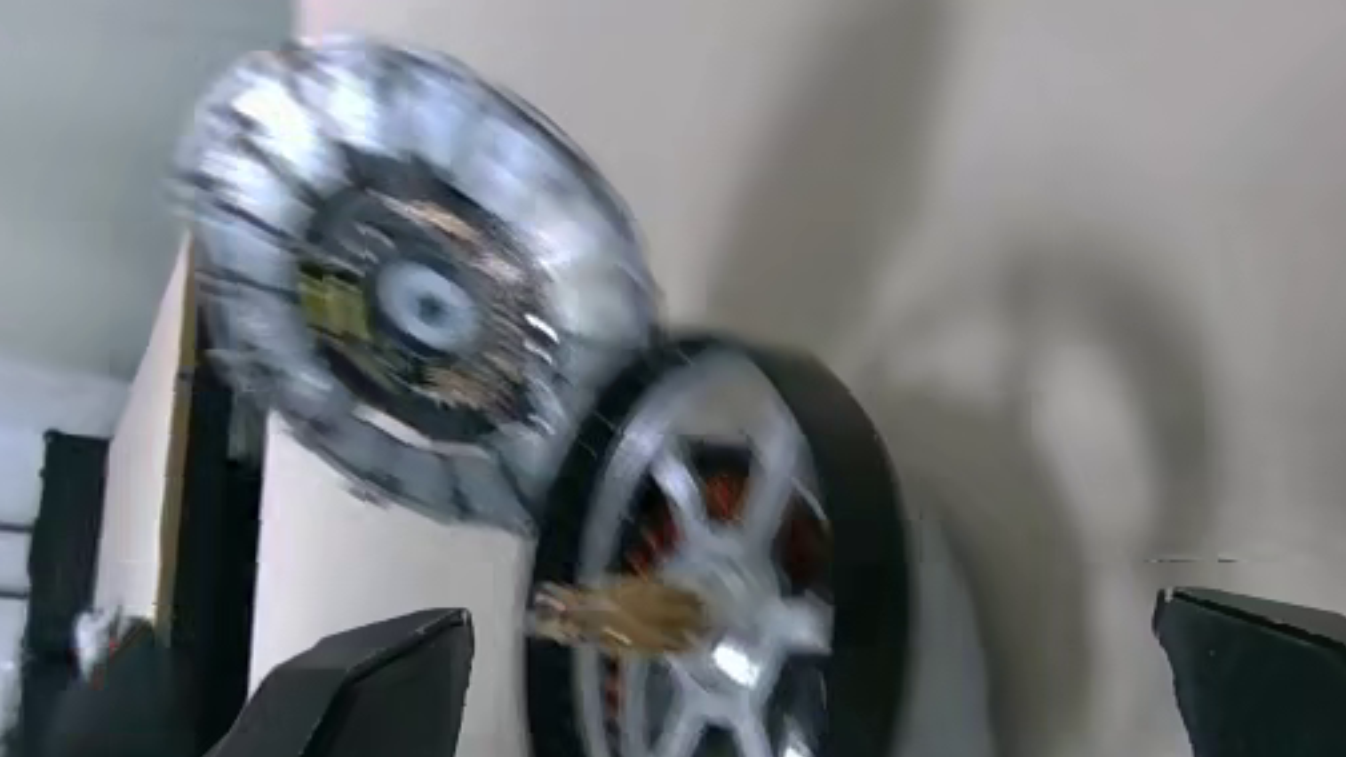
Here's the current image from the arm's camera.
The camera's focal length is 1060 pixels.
Query: Before I do anything, I need to know how wide the grey round lid is. (in millimetres) Reply in plain English.
Result: Something like 85 mm.
Query: In this picture, how far from the camera is the grey round lid (millimetres)? Reply in plain English.
Result: 193 mm from the camera.
